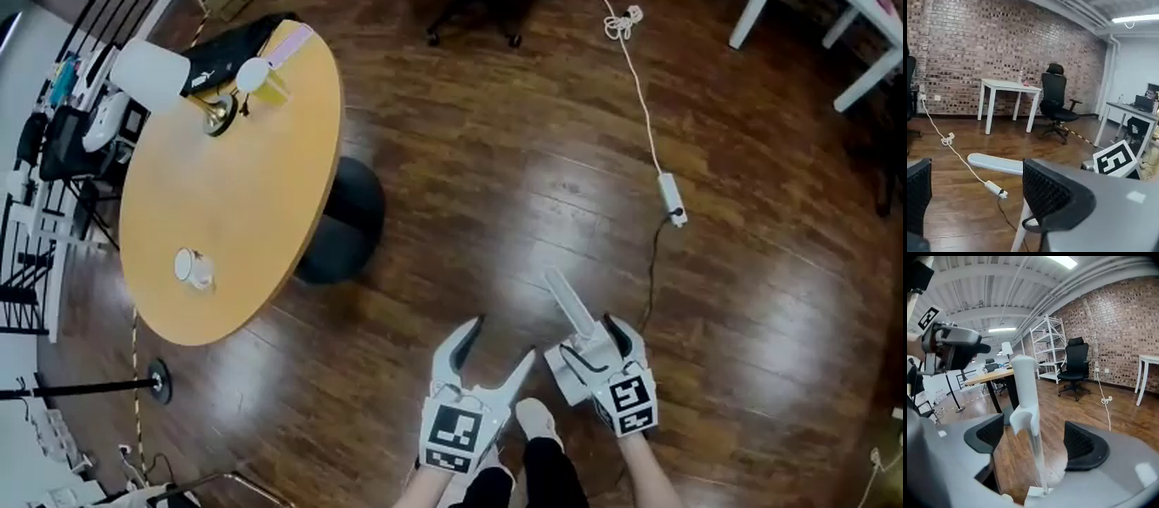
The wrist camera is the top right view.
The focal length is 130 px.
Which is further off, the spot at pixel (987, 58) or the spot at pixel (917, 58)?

spot at pixel (987, 58)

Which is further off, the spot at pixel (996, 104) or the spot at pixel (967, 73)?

spot at pixel (996, 104)

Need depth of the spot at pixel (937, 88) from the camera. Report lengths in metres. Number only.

1.56

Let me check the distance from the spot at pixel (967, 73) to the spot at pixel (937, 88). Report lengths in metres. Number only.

0.54

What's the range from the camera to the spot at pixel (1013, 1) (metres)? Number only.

1.68

